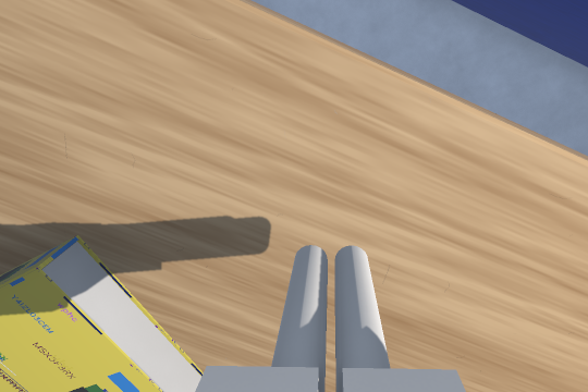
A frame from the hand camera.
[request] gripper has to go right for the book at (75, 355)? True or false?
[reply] False.
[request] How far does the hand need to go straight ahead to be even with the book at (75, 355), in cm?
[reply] Approximately 3.2 cm.
